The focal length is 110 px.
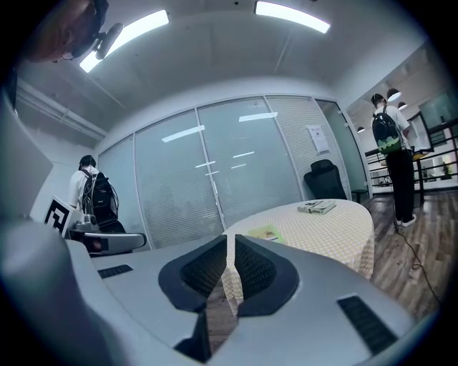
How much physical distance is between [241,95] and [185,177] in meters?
1.468

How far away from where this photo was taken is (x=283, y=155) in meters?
1.349

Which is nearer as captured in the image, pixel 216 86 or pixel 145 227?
pixel 145 227

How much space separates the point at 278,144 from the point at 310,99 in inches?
55.32

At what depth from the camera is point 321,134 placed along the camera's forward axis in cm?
138.3

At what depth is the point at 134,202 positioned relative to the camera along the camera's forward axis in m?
1.239

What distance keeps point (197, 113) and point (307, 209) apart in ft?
5.667

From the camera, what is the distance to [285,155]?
1349 millimetres

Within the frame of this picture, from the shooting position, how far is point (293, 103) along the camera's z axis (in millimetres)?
1449

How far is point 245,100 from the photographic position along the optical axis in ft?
4.688

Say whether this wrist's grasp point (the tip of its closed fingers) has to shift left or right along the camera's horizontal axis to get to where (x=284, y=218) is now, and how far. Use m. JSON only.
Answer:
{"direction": "right", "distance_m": 0.416}

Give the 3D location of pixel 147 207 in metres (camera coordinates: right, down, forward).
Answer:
(-1.121, 0.324, 1.243)

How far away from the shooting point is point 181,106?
54.56 inches

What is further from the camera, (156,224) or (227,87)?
(227,87)

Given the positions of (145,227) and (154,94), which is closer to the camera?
(145,227)

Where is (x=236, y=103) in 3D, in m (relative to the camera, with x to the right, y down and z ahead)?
(0.100, -1.206, 1.418)

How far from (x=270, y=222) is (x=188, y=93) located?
210.6 cm

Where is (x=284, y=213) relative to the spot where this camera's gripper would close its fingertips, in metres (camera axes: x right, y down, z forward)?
(0.479, 0.210, 0.756)

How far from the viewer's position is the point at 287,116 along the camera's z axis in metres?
1.411

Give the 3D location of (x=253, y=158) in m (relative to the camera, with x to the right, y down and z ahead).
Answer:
(0.292, -0.314, 1.336)

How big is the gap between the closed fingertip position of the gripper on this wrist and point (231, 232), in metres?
0.787

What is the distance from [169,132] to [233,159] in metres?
1.000

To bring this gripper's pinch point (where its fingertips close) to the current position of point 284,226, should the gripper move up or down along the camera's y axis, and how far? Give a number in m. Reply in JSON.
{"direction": "down", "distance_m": 0.222}

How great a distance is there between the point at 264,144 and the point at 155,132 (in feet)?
5.248

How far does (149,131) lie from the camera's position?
1.345m
